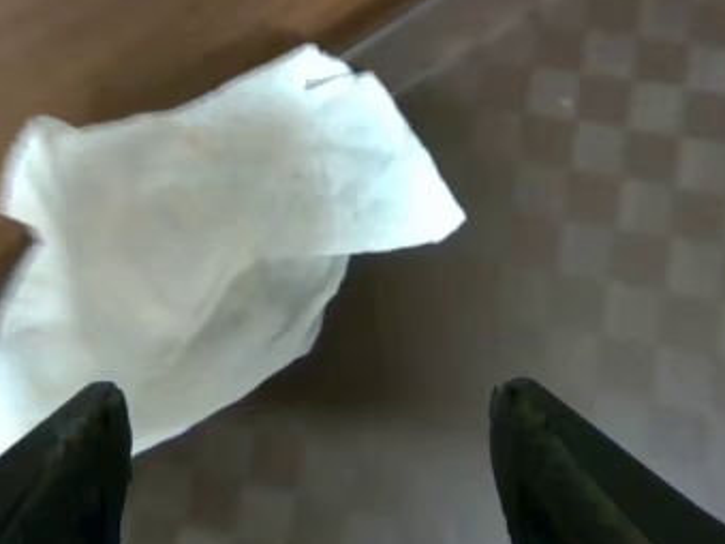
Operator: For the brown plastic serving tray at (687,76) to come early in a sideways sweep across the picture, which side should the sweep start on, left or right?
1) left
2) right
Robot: 2
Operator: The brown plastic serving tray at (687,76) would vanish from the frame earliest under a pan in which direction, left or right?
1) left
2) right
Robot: 1
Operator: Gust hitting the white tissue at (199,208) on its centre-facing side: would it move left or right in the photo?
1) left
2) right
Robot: 1
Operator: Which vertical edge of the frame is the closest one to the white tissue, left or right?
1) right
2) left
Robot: 2
